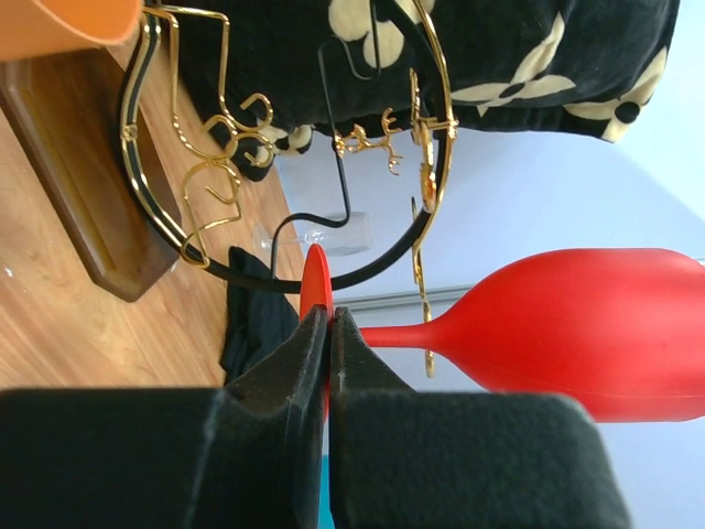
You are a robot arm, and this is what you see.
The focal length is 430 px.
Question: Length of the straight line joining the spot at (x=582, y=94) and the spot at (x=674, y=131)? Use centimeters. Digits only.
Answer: 33.3

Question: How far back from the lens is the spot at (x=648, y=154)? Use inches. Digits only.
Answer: 30.4

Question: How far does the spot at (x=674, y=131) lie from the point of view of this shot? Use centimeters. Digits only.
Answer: 74.7

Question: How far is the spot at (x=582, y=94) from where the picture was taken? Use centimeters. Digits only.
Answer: 55.3

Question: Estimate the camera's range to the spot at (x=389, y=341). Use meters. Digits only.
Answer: 0.173

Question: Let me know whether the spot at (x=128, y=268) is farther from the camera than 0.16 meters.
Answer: yes

